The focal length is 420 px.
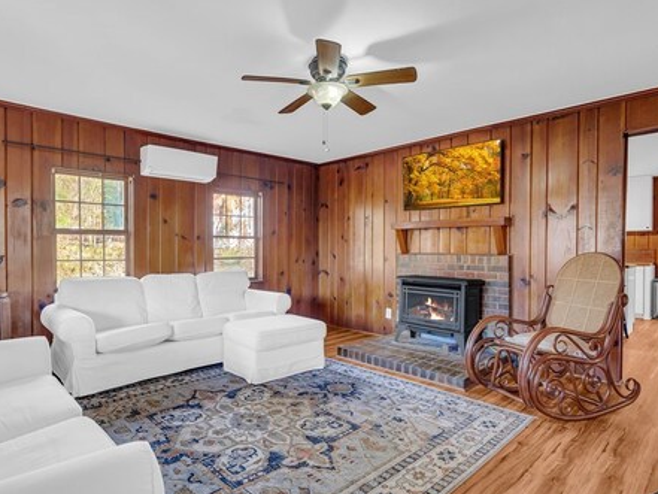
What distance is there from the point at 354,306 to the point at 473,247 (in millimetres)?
1792

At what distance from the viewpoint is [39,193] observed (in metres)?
3.58

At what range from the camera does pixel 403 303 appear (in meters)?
4.73

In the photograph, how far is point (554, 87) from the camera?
11.0 feet

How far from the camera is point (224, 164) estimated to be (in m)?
4.97

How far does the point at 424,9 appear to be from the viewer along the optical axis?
86.7 inches

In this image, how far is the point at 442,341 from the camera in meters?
4.54

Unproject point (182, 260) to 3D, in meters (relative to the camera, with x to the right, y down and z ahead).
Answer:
(-1.65, 0.15, 4.56)

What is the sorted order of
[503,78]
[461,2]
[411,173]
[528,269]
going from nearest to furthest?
[461,2] → [503,78] → [528,269] → [411,173]

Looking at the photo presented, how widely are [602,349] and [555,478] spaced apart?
1.23 metres

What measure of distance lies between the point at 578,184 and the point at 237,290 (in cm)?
334

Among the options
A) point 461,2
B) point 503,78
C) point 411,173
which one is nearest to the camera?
point 461,2

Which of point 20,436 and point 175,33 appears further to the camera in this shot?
point 175,33

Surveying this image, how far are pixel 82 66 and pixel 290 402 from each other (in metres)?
2.73

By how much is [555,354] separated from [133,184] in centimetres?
398

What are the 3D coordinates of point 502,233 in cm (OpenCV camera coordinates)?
(168, -13, 430)

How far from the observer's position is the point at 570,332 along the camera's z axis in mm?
2918

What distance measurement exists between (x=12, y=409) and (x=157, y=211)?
294cm

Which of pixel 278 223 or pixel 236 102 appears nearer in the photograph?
pixel 236 102

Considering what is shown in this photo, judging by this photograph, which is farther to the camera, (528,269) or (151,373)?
(528,269)

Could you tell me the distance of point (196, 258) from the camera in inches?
184

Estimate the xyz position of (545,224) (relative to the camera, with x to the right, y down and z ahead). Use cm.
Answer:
(198, -20, 408)

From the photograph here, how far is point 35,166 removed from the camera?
355 centimetres
